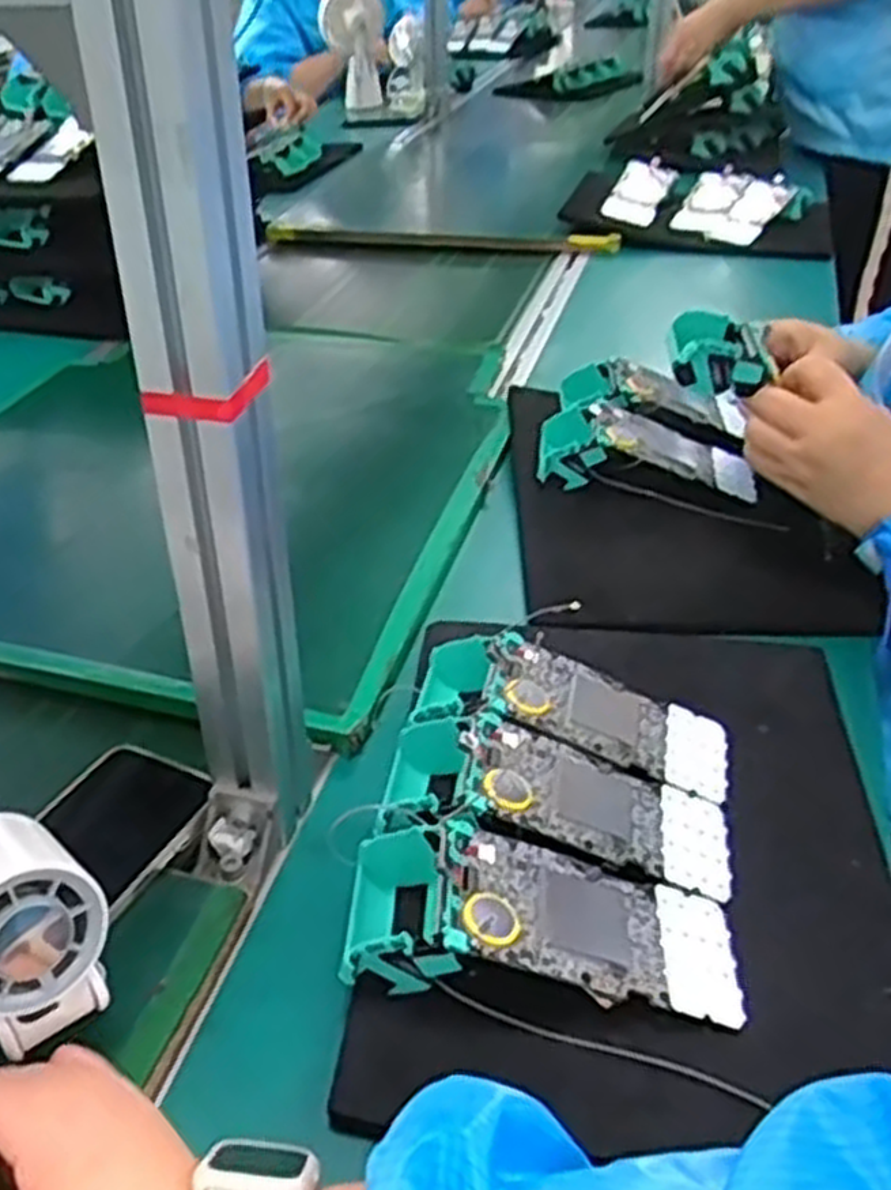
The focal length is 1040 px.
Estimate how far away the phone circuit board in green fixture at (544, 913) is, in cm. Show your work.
Opposite edges: (349, 907), (733, 947)
Real size ≈ 17.2 cm
Size in pixels = √((733 - 349)² + (947 - 907)²) = 386 px
Distance = focal length · real size / size in pixels = 1040 · 17.2 / 386 = 46.3 cm
